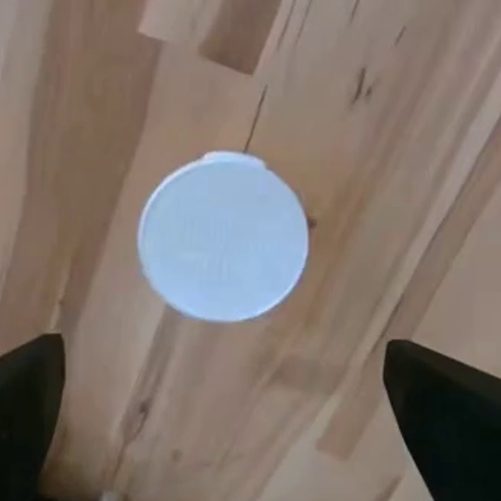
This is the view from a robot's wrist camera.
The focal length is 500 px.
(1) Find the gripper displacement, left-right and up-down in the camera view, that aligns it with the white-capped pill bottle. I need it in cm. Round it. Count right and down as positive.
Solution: [+0, -2]
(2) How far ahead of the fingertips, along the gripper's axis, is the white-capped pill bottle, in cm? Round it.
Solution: 3
